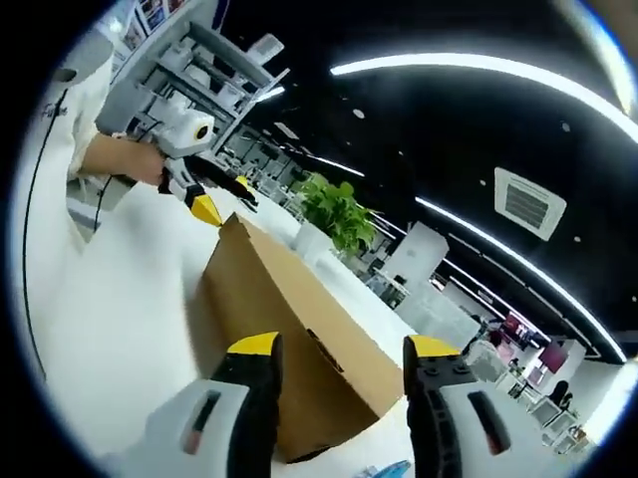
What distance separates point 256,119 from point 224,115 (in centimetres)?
361.6

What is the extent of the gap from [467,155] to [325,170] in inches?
152.89

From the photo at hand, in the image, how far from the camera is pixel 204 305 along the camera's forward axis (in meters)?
0.225

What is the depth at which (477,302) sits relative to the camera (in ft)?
14.768

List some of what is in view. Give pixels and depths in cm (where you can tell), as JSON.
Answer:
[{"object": "table", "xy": [110, 329]}, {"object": "box", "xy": [284, 329], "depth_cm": 15.1}, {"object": "plant", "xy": [339, 214], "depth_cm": 76.3}]

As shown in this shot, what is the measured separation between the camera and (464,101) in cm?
145.4

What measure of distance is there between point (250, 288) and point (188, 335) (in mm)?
93

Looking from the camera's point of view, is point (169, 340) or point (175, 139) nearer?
point (169, 340)

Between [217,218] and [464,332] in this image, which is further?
[464,332]

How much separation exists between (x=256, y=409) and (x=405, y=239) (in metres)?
5.963

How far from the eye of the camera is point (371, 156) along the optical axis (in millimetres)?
4167

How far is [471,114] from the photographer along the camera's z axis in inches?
60.40

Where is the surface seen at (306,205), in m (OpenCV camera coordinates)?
(-0.118, -0.148, 0.831)

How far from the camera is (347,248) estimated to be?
0.815 m

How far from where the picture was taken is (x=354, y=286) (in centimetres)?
100.5

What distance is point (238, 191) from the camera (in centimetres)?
29.8

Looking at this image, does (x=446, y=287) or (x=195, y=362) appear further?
(x=446, y=287)

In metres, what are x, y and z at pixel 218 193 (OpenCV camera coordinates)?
(-0.476, -0.199, 0.743)
